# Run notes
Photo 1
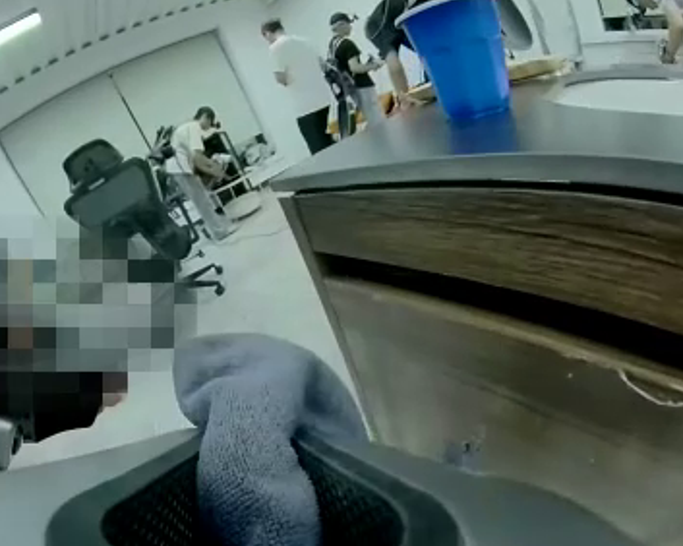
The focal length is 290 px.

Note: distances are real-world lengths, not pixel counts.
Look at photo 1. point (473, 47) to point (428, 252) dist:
13.3cm.
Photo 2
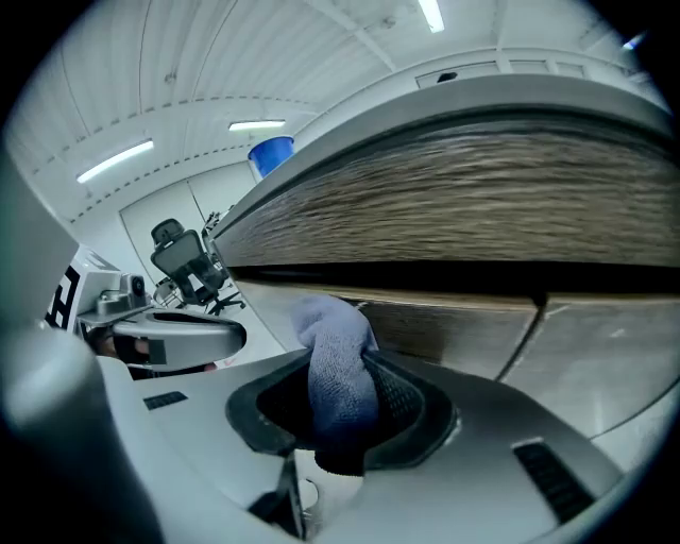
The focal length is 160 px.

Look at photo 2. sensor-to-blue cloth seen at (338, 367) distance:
7.3cm.
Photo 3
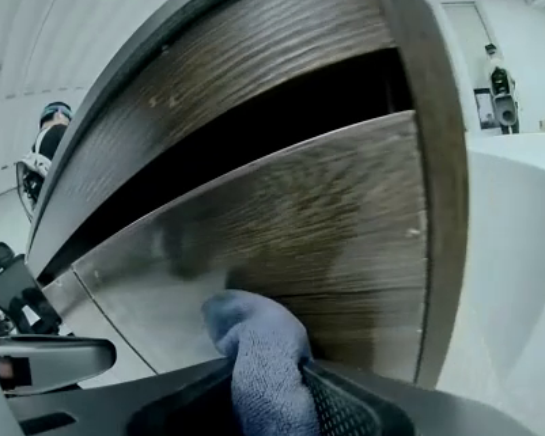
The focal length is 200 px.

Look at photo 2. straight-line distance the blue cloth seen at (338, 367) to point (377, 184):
8.6cm.
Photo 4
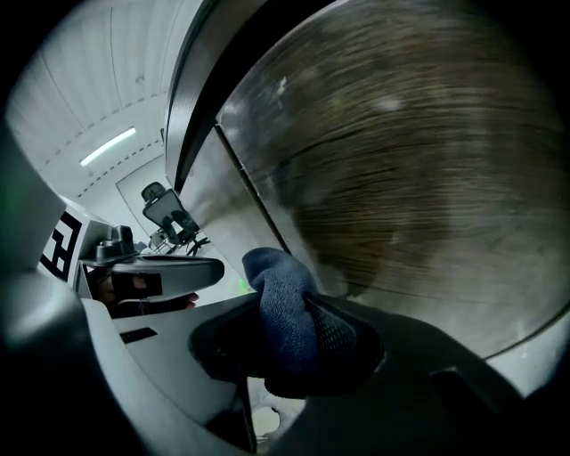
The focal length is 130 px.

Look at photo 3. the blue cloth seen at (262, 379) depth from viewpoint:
6.3cm.
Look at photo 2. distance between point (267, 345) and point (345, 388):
119.0cm.
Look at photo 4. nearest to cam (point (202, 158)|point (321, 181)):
Point (321, 181).
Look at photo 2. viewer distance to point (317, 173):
7.3cm.
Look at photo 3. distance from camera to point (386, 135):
7.3cm.
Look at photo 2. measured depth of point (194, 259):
121.0cm.
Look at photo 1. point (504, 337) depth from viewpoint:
16.8cm.
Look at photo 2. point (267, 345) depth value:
102.9cm.
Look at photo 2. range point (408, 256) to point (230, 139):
478.2cm.
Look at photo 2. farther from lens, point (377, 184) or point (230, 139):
Point (230, 139).
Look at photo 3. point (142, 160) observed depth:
10.8cm.
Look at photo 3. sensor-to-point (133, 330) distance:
21.1cm.
